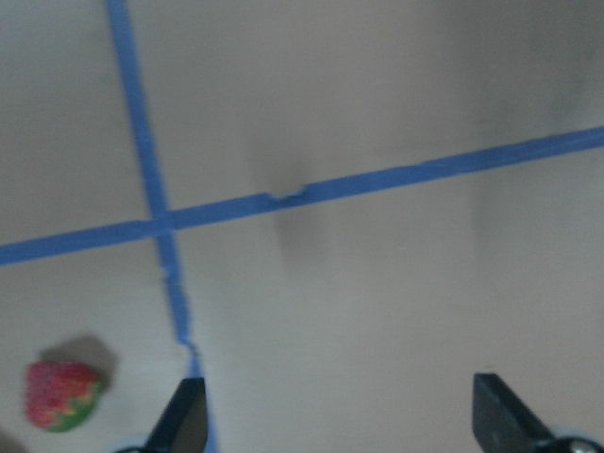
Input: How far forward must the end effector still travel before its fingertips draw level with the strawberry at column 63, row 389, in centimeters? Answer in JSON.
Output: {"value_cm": 3.5}
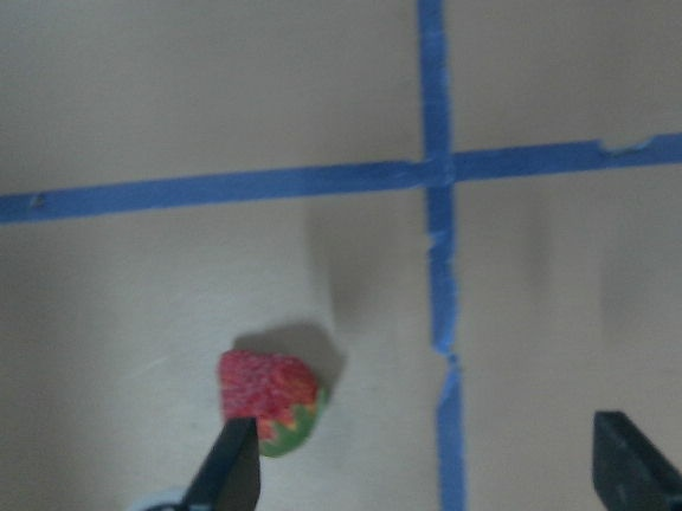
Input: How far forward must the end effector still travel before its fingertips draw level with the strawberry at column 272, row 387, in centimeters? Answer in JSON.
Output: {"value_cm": 0.8}
